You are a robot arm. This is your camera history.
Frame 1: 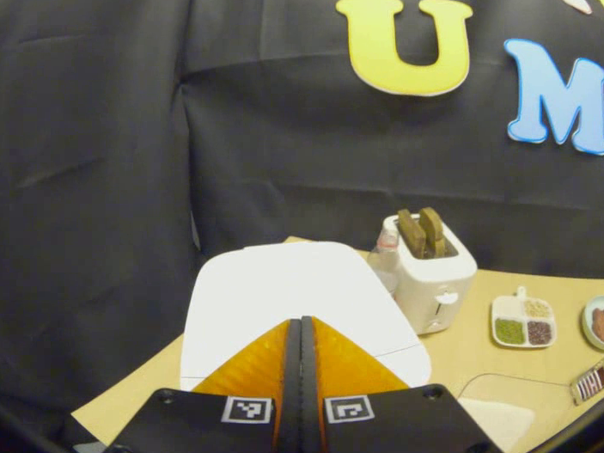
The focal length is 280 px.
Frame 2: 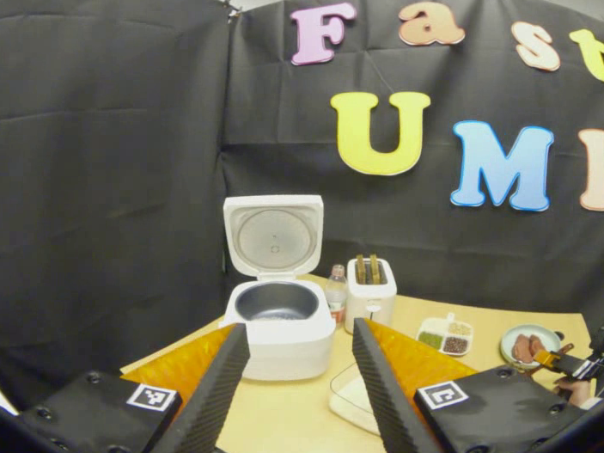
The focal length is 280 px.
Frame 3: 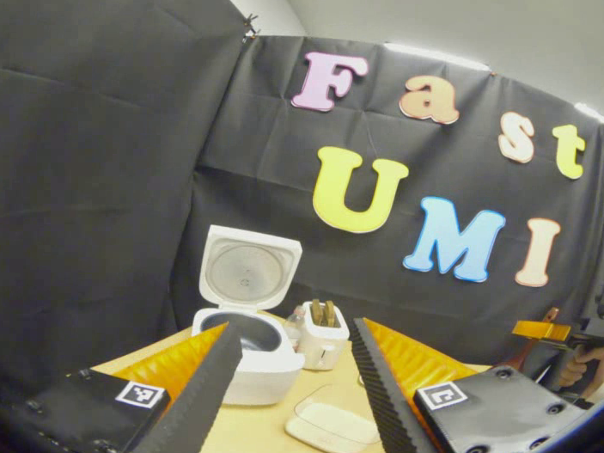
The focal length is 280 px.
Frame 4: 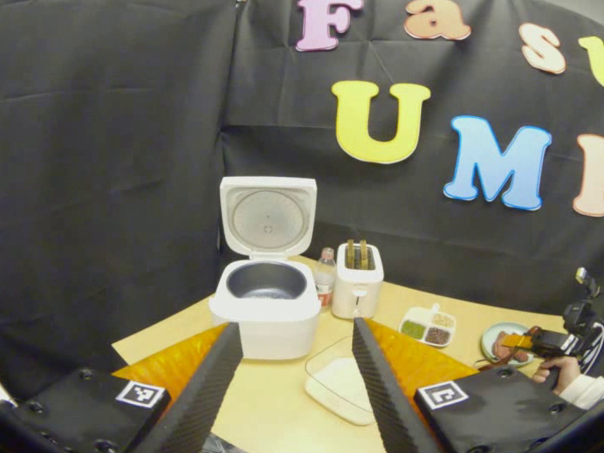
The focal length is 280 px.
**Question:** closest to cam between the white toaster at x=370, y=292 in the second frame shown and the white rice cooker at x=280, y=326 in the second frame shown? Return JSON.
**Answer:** {"estimate": "white rice cooker"}

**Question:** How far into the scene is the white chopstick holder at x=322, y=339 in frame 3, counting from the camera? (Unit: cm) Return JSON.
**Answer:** {"estimate_cm": 73.4}

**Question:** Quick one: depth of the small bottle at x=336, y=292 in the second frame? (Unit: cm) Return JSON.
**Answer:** {"estimate_cm": 76.8}

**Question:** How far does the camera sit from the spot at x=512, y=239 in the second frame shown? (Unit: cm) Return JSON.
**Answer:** {"estimate_cm": 74.7}

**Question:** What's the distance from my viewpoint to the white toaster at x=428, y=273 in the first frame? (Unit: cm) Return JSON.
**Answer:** {"estimate_cm": 41.3}

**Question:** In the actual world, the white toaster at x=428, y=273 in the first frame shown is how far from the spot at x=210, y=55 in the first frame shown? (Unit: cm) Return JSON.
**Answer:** {"estimate_cm": 90.2}

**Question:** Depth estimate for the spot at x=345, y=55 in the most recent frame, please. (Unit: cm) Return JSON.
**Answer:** {"estimate_cm": 85.8}

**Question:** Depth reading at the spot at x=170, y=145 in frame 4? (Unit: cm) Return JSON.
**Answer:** {"estimate_cm": 97.0}

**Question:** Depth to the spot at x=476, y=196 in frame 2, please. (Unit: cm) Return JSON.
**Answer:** {"estimate_cm": 78.4}

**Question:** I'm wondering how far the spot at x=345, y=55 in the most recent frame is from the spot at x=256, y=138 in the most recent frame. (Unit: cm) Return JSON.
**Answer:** {"estimate_cm": 56.0}

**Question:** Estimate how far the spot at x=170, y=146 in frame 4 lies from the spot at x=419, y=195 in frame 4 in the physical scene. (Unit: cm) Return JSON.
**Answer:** {"estimate_cm": 98.1}

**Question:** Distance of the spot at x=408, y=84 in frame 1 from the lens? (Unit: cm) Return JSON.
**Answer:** {"estimate_cm": 55.0}

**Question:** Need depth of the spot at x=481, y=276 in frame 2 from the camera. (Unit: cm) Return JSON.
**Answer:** {"estimate_cm": 85.4}

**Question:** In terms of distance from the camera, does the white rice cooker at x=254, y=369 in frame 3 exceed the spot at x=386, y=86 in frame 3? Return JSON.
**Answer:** {"estimate": false}

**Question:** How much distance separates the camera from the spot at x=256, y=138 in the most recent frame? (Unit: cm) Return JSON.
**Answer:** {"estimate_cm": 114.1}

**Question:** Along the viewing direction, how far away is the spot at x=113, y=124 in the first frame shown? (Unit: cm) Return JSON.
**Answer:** {"estimate_cm": 57.2}

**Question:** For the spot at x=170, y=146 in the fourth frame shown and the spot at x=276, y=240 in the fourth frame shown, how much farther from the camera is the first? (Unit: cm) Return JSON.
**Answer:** {"estimate_cm": 15.0}

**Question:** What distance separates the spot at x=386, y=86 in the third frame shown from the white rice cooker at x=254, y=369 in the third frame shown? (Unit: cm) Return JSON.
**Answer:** {"estimate_cm": 121.5}

